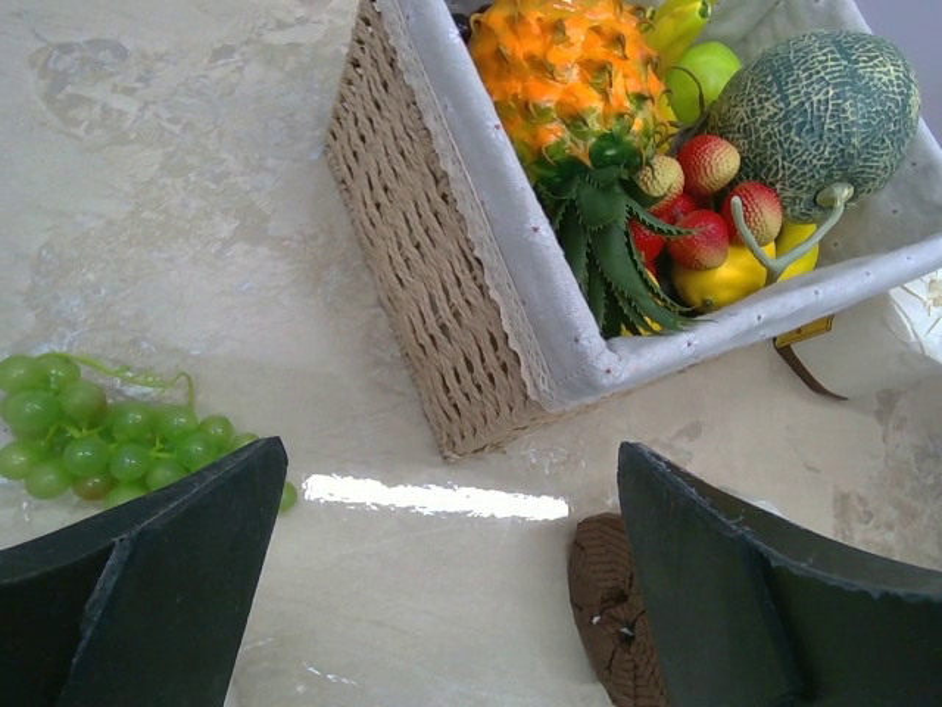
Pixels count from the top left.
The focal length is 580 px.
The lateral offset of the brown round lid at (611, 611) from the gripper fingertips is 8.5 centimetres to the right.
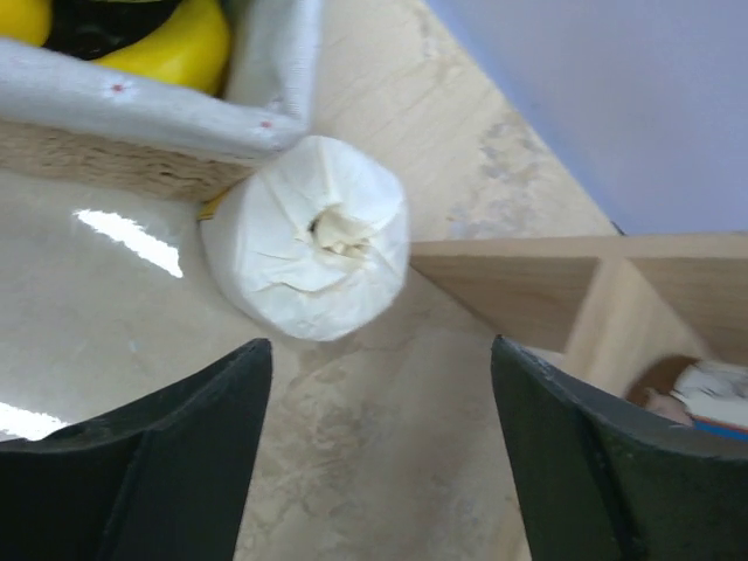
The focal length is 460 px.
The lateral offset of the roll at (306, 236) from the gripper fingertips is 4.0 centimetres to the left.
